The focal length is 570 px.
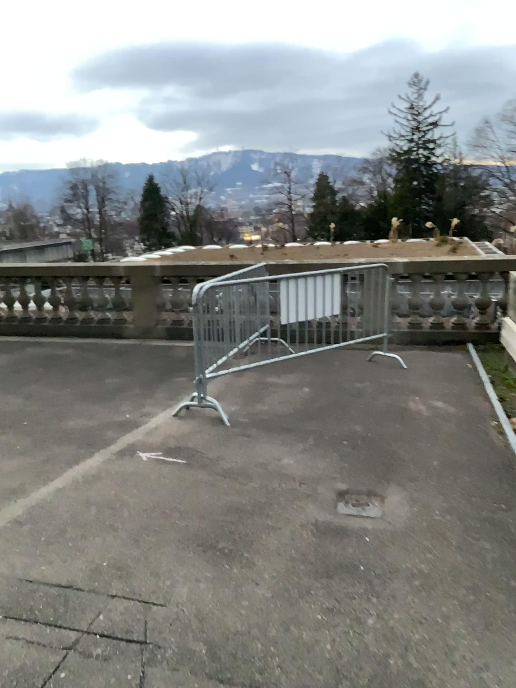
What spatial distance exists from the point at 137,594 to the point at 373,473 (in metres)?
1.77

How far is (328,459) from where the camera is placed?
395 cm

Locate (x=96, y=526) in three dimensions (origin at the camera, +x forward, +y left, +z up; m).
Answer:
(3.11, 0.87, -1.03)

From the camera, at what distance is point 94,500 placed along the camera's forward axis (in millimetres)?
3414

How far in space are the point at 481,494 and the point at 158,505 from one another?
74.9 inches

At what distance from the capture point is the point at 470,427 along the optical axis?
4.39 meters

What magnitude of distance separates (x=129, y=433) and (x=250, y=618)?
2.37 meters

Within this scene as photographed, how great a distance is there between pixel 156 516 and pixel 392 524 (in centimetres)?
131

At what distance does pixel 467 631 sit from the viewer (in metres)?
2.29

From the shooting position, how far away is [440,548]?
9.45 feet

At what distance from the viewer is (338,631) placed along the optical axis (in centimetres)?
231

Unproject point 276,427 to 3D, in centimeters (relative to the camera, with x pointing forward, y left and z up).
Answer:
(454, -16, -72)

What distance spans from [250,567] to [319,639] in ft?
1.84

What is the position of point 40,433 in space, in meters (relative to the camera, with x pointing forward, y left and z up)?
(4.57, 1.73, -0.77)

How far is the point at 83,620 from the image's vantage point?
2.38 metres

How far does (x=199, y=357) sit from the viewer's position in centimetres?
495

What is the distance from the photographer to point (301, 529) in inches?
121
